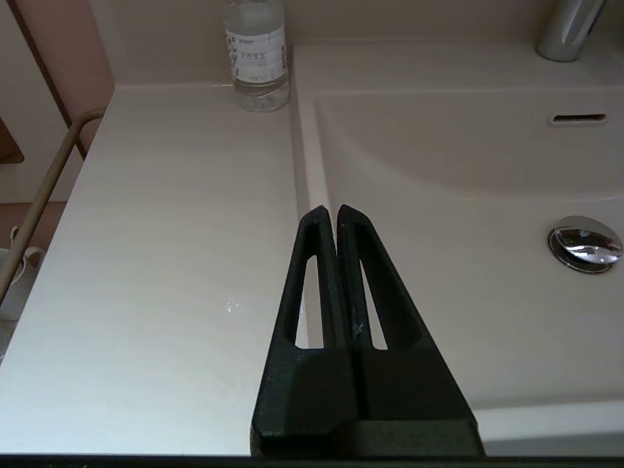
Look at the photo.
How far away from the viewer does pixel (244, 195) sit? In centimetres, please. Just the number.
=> 42.1
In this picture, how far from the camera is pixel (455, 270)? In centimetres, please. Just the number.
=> 44.7
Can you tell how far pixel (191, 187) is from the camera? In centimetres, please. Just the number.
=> 42.3
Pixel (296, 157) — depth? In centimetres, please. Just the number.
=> 42.7
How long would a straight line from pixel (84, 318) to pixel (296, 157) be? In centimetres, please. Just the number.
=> 24.0
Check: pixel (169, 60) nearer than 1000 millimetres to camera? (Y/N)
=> Y
